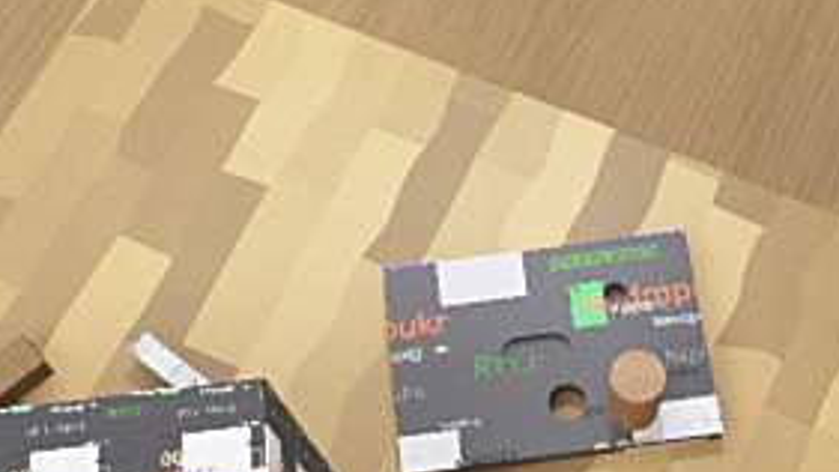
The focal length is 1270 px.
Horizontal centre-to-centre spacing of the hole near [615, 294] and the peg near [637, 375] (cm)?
7
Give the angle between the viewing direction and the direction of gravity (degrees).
26
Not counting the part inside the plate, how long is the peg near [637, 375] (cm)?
5
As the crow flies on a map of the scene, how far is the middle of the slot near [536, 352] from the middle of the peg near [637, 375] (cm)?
6
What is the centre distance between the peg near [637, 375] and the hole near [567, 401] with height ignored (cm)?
4
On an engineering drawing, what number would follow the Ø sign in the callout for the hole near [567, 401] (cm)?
2
